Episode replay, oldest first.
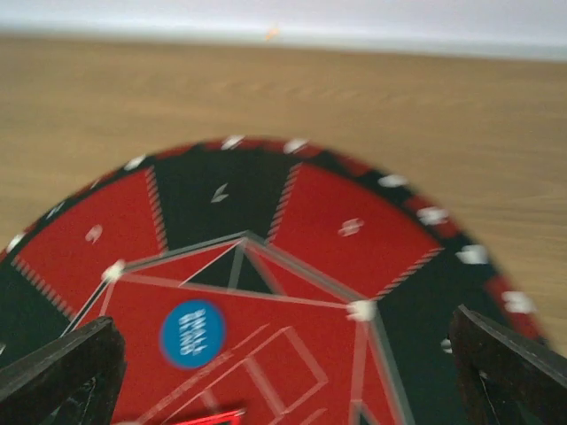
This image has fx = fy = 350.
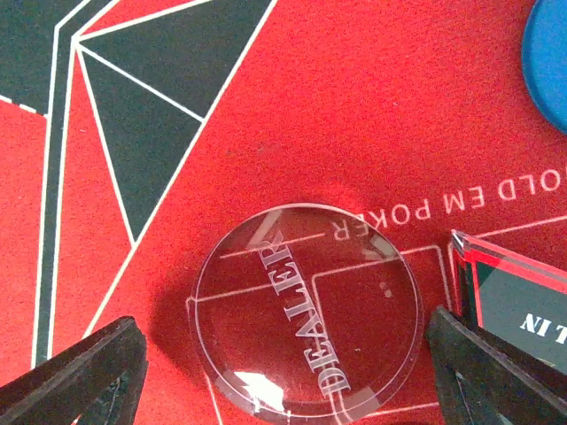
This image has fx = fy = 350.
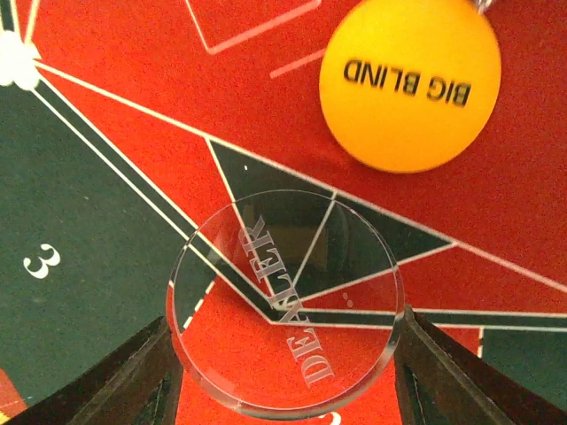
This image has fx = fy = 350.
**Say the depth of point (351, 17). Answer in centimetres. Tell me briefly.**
9.1 cm, roughly.

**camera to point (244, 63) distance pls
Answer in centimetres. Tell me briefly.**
Roughly 9.9 cm.

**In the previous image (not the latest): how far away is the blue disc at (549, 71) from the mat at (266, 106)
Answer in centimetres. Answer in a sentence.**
My estimate is 6.9 cm.

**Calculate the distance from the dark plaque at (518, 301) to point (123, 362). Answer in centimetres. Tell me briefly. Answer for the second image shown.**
roughly 9.9 cm

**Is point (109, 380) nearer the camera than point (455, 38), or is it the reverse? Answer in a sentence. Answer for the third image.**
Point (109, 380) sits closer.

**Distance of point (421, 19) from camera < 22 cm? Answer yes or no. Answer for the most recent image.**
Yes.

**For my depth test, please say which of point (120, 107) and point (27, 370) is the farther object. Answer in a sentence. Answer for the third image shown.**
The farther one is point (27, 370).

